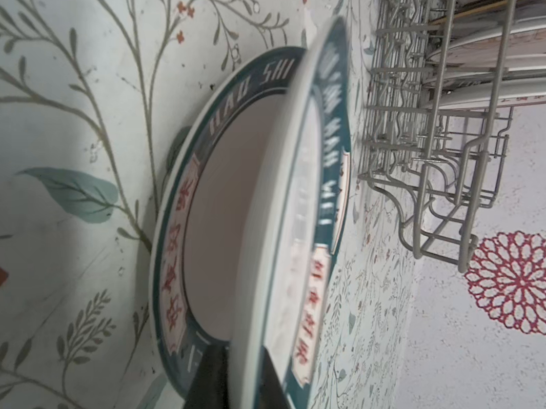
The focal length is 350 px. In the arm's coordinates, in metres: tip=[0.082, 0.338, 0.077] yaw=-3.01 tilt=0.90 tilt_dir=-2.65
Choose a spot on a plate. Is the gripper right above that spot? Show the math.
Plate: pixel (540, 35)
Where the gripper would land: (113, 290)
Error right in the picture: about 0.394 m
Error up in the picture: about 0.124 m
Picture right, in the arm's axes = (cos(yaw), sin(yaw)) = (cos(-3.01), sin(-3.01)) = (-0.991, -0.131)
Picture up, in the arm's axes = (-sin(yaw), cos(yaw)) = (0.131, -0.991)
Move = error right * picture right + error up * picture up = 0.394 * (-0.991, -0.131) + 0.124 * (0.131, -0.991) = (-0.374, -0.174) m
Target = tip + move = (0.082, 0.338) + (-0.374, -0.174) = (-0.292, 0.164) m
Distance to move = sqrt((-0.374)^2 + (-0.174)^2) = 0.412 m
Lined up (within 0.02 m)? 0.412 >= 0.02, so no
